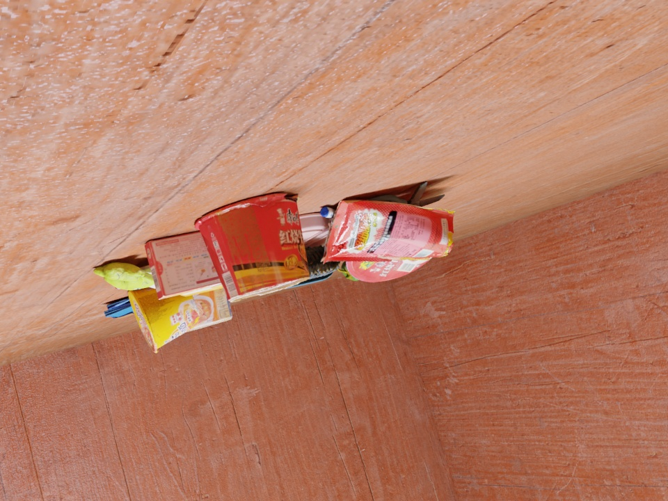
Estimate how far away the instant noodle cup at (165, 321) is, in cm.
131.3
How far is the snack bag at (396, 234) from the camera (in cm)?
102.1
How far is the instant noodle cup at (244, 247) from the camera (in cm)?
80.8
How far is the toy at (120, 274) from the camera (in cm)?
94.6
